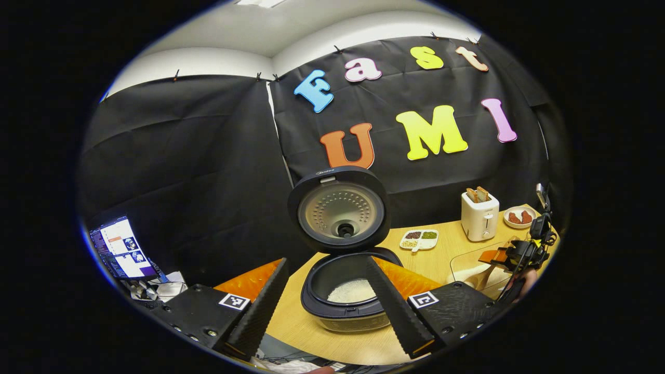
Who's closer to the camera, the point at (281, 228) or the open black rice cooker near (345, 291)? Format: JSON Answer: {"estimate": "open black rice cooker near (345, 291)"}
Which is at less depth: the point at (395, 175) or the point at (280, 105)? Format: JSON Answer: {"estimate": "point at (395, 175)"}
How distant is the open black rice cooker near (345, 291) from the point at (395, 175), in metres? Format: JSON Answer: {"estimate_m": 0.645}
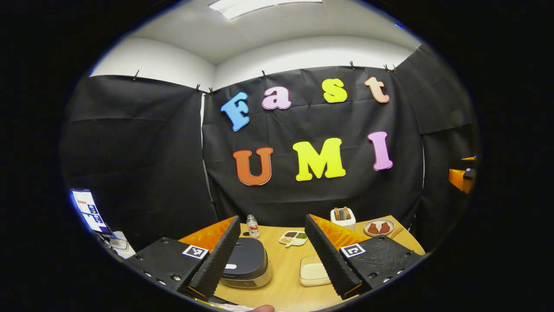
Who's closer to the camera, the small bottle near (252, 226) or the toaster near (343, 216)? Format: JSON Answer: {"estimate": "toaster"}
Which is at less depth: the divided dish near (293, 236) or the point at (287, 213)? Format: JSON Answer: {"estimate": "divided dish near (293, 236)"}
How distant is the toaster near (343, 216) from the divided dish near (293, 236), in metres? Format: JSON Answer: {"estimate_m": 0.302}
